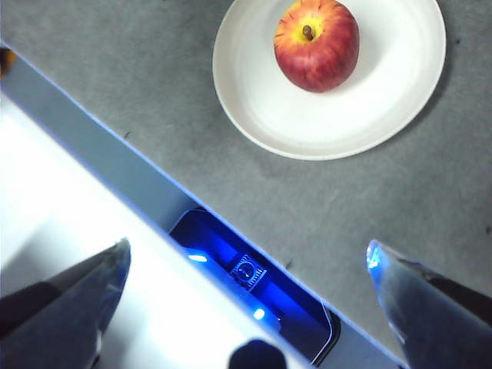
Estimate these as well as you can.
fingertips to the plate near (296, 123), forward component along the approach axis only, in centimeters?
20.9 cm
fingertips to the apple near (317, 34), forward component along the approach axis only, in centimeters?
17.8 cm
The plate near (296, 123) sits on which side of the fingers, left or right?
right
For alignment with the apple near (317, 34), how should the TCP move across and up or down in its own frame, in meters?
0.051 m right / 0.082 m up
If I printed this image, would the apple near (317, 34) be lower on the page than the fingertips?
no
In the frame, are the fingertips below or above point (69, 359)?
above
